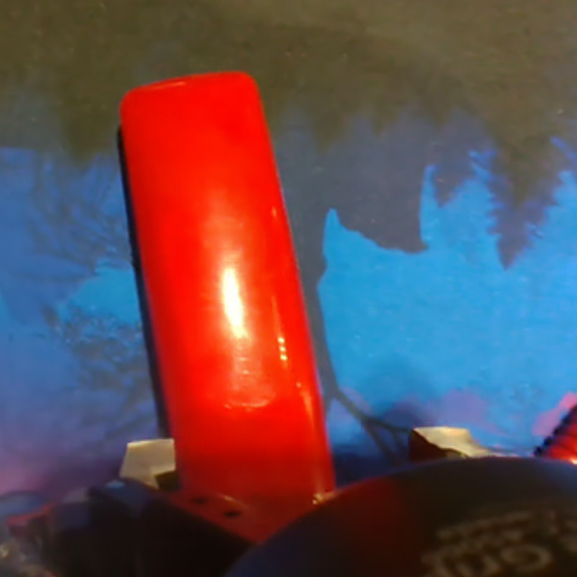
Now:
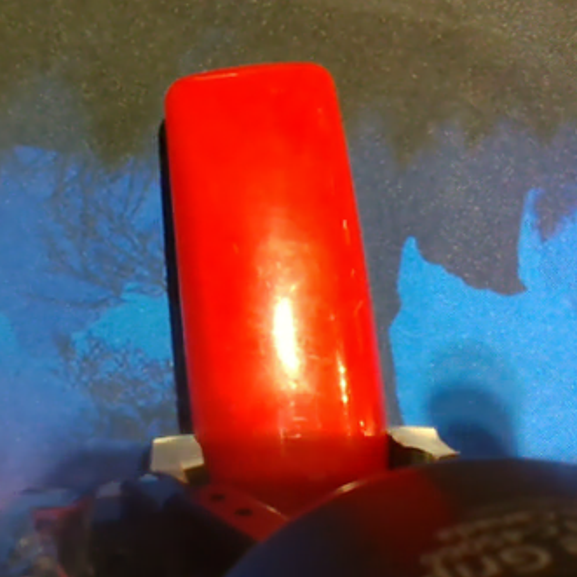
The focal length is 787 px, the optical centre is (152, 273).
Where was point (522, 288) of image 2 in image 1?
[425, 247]
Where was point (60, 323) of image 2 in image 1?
[44, 295]
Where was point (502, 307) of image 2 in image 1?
[409, 263]
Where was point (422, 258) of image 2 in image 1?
[342, 226]
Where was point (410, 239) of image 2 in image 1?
[331, 211]
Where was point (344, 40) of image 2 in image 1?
[271, 48]
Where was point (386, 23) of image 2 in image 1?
[305, 32]
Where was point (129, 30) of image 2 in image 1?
[91, 46]
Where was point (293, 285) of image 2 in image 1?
[231, 249]
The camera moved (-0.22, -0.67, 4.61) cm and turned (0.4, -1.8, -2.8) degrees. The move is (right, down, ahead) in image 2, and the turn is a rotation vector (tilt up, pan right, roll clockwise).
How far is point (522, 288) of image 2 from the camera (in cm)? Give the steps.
Same point in image 1: (425, 247)
Lens distortion: small
Without the rotation = (425, 247) rotated by (-0.4, 1.8, 2.8) degrees = (454, 266)
Shift in x = 454 - 522 = -68 px
Pixels from centre = 454 - 152 = 302 px
Depth = (focal length * move right - pixels from centre * move ahead) / shift = (787 * (-0.22) - 302 * 4.61) / (-68) = (-173.14 - 1392.22) / (-68) = -1565.36 / (-68) = 23.0 cm
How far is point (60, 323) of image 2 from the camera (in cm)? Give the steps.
Same point in image 1: (44, 295)
Lens distortion: small
Without the rotation = (44, 295) rotated by (-0.4, 1.8, 2.8) degrees = (68, 296)
Shift in y = 296 - 323 = -27 px
Pixels from centre = 296 - 273 = 23 px
Depth = (focal length * move down - pixels from centre * move ahead) / shift = (787 * (-0.67) - 23 * 4.61) / (-27) = (-527.29 - 106.03) / (-27) = -633.32 / (-27) = 23.5 cm
